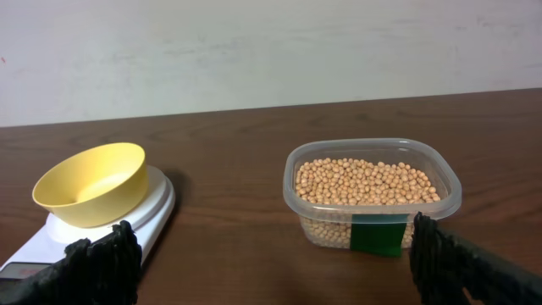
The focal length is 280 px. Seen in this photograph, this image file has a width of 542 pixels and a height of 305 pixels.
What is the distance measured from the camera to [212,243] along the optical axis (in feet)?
1.027

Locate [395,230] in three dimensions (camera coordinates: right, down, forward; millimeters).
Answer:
(113, 70, 241)

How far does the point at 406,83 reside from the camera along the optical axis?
0.564 metres

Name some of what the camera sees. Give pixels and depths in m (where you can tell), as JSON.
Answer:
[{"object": "white wall", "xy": [271, 51], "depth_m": 0.558}, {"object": "green label", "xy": [376, 235], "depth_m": 0.250}, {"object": "clear tub", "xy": [372, 183]}]

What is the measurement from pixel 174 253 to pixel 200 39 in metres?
0.427

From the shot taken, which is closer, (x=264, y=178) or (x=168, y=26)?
(x=264, y=178)

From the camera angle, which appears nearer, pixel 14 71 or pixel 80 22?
pixel 80 22

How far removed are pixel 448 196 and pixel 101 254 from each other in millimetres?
252

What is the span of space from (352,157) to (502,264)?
0.262 meters

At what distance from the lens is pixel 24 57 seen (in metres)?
0.619

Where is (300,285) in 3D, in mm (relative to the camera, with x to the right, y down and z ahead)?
(30, 126, 257)

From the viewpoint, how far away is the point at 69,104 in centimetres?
67.2

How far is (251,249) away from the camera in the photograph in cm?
29.9

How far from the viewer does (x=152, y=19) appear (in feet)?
1.797

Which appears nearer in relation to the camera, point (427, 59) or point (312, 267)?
point (312, 267)

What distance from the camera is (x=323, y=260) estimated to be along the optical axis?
27.6 cm

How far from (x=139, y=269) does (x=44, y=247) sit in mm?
310

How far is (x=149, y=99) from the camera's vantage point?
64.3 cm
